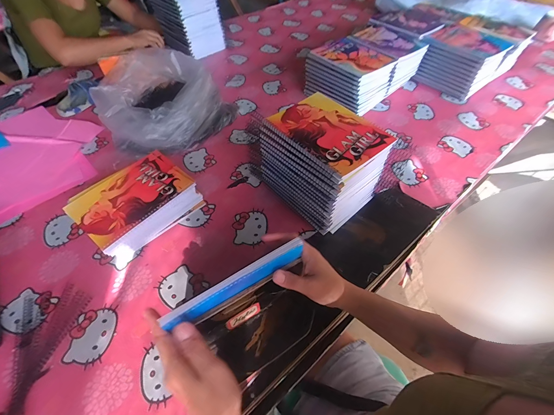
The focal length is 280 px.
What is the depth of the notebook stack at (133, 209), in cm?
56.1
